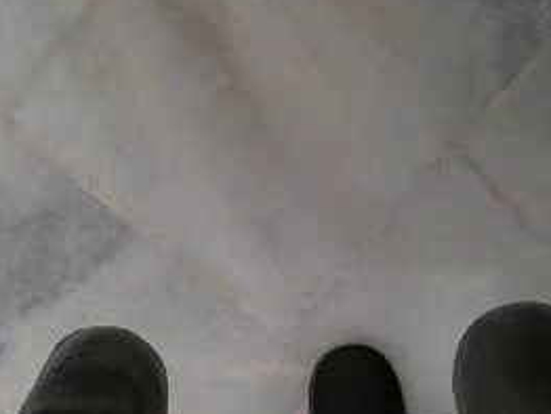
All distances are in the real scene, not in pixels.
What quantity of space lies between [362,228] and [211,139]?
13.0 cm

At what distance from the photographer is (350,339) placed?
24.70 inches

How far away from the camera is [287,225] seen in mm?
639

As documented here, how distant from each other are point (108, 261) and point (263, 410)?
0.161 meters

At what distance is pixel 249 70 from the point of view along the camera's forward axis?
65.4 centimetres

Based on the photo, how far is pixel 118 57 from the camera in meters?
0.658

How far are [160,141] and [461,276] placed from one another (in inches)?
9.59

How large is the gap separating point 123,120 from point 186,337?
0.169m

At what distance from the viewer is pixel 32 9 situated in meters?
0.664

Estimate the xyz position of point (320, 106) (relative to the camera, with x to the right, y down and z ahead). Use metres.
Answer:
(0.033, -0.072, 0.649)

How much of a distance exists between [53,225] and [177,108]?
12.8 centimetres

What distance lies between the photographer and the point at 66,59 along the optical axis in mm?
659

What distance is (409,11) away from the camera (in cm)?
65.5

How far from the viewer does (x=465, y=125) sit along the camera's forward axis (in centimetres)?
64.3

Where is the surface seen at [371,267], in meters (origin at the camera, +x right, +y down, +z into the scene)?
(0.071, 0.046, 0.633)

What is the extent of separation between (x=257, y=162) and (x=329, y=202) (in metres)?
0.061

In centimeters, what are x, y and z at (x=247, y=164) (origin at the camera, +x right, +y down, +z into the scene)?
(-2.1, -3.0, 64.6)

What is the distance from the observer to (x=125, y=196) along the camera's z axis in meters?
0.645
